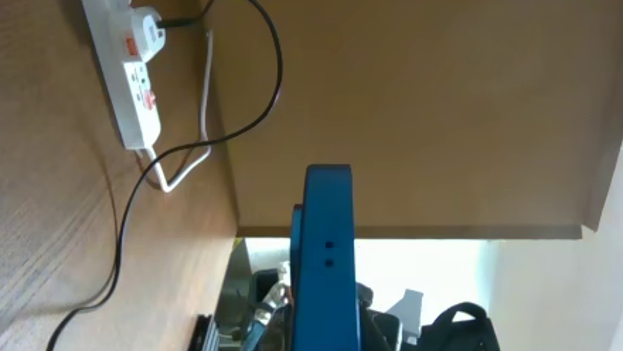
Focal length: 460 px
The point at <571, 81> sits thirty-three inches from the camera.
Looking through the camera, the point at <70, 129> is about sixteen inches away.
The point at <184, 132> appears at a camera distance of twenty-eight inches.
In this image, the depth of the point at <510, 251> is roughly one hundred nineteen inches.
Of the point at <241, 183> and the point at <540, 262>, nearest the camera position is the point at <241, 183>.
The point at <449, 173> lies at roughly thirty-eight inches from the camera.
